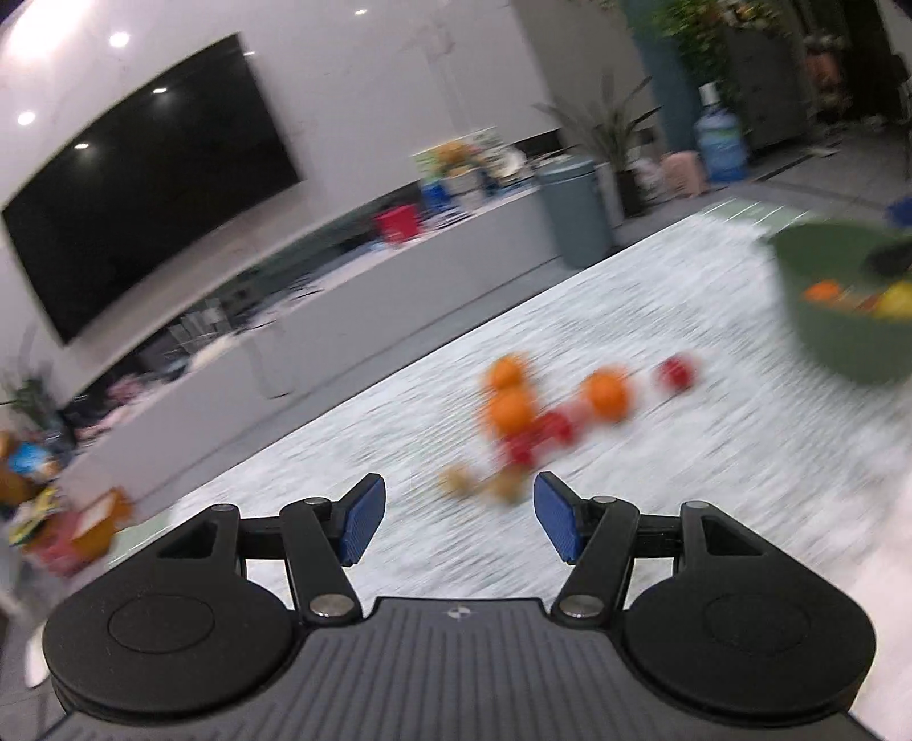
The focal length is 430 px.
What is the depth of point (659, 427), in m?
0.29
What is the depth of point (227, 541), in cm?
7.6
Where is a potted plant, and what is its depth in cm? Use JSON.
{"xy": [606, 127], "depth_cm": 169.9}
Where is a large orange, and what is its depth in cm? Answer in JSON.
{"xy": [606, 389], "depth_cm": 30.1}
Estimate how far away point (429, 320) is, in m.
1.62
